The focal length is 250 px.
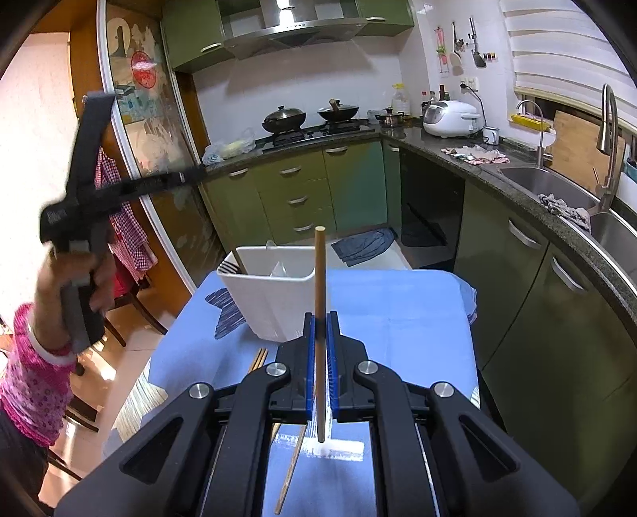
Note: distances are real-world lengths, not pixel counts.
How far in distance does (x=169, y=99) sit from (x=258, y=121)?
78.0cm

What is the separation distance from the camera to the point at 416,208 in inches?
48.11

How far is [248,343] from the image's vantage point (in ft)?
1.349

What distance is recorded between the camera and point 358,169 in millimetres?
1547

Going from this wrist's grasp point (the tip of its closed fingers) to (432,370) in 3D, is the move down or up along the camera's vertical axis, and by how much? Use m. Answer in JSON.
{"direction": "down", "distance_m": 0.121}

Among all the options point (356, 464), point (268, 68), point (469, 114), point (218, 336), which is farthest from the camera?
point (268, 68)

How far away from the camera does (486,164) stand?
2.247 feet

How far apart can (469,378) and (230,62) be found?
2.296 metres

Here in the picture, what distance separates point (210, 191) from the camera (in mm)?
1521

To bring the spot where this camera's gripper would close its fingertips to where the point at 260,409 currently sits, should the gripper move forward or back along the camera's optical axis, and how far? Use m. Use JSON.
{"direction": "back", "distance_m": 0.069}

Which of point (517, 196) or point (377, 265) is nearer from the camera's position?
point (517, 196)

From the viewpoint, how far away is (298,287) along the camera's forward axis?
286 millimetres

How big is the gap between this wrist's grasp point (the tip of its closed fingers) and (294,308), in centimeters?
19.1

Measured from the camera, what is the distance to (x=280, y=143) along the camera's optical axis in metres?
1.529

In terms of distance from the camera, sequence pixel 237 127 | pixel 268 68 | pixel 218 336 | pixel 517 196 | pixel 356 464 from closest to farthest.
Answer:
1. pixel 356 464
2. pixel 218 336
3. pixel 517 196
4. pixel 268 68
5. pixel 237 127

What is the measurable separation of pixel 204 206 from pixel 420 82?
187.0cm

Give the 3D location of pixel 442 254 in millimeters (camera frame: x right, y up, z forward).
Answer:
(590, 39, 1049)

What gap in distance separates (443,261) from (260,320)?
38.15 inches

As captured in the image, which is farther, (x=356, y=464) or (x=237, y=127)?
(x=237, y=127)

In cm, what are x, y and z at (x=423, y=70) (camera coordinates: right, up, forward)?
(77.7, 139.5, 124.2)

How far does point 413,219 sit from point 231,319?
1169 mm

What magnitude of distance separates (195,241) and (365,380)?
1561mm

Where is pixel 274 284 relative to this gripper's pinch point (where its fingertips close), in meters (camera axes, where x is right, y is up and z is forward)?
(-0.053, 0.010, 0.165)

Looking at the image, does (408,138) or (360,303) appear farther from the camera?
(408,138)

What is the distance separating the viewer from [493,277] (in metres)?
0.666

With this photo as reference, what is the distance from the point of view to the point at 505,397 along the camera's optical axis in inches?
23.33

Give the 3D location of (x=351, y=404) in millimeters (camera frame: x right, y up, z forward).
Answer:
(11, -43, 66)
